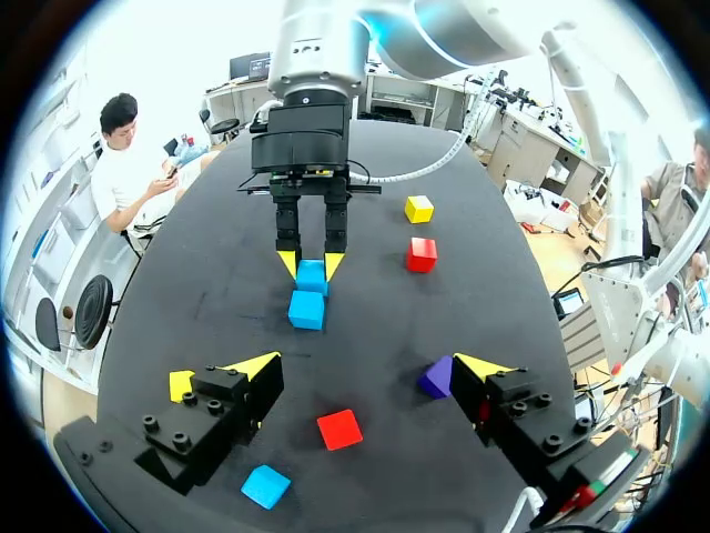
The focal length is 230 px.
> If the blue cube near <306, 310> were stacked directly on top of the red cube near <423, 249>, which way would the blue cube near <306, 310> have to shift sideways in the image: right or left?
right
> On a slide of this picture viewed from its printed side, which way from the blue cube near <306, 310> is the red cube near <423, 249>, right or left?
right
